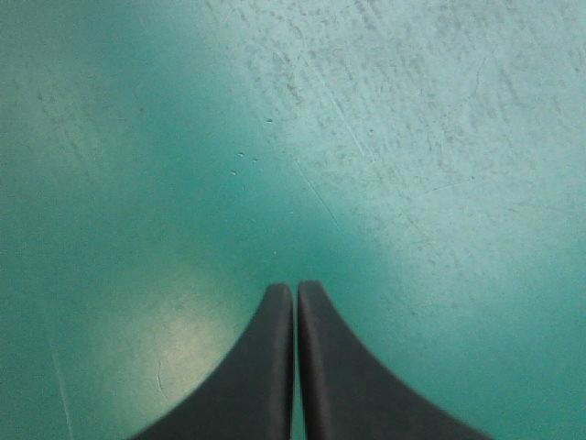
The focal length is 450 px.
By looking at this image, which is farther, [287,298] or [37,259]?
[37,259]

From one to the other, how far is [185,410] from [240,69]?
274 mm

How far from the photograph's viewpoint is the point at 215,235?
310mm

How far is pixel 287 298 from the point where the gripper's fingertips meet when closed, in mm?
16

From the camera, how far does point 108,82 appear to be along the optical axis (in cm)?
32.4

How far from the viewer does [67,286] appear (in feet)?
1.057

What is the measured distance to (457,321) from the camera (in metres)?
0.288

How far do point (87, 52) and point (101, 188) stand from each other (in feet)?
0.321

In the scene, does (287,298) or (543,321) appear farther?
(543,321)

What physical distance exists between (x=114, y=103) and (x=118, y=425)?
22.4cm

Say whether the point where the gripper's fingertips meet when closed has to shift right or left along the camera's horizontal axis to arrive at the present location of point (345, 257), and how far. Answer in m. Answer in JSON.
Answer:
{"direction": "right", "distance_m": 0.035}

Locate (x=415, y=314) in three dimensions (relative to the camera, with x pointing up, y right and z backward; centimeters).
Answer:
(-7.5, 8.0, -29.1)

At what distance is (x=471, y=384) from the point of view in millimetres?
286

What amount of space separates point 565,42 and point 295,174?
0.188 metres

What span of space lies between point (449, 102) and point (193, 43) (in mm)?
177

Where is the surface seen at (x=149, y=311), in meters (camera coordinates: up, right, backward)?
(-0.079, -0.096, -0.314)

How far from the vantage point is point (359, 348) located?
84 millimetres

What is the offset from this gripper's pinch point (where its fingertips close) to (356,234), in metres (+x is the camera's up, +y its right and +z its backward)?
(0.007, 0.043, -0.178)

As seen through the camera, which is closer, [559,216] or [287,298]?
[287,298]

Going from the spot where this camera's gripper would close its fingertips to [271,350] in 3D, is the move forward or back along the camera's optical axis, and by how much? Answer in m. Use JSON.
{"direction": "back", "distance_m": 0.037}

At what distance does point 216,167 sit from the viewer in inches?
12.26

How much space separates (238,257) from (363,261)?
0.084 metres

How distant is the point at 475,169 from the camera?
11.39 inches

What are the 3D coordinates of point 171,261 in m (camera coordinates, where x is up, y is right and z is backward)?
(-0.044, -0.081, -0.313)

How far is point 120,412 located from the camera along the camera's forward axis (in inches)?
12.37
